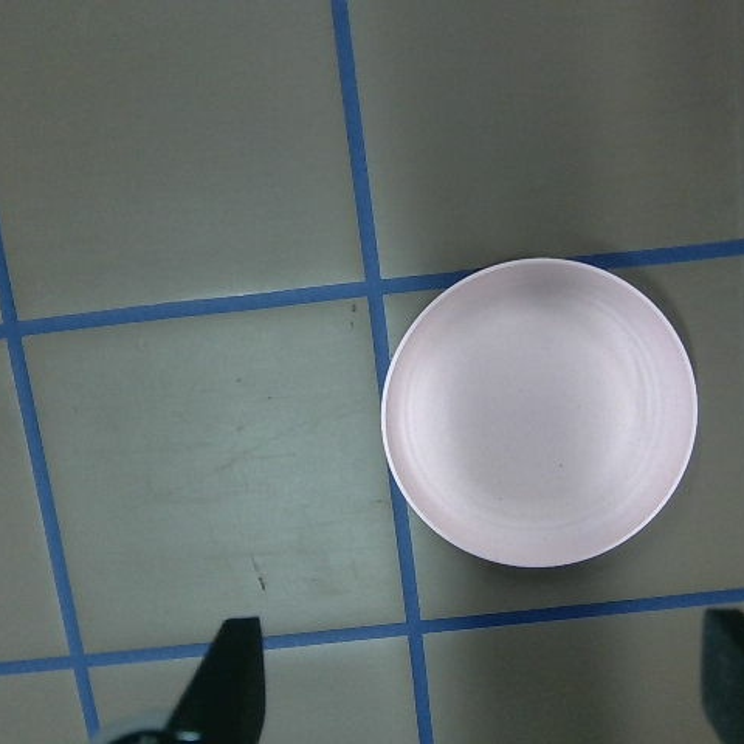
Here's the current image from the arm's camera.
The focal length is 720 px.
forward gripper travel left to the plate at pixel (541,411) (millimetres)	319
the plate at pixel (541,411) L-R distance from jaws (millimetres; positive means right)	68
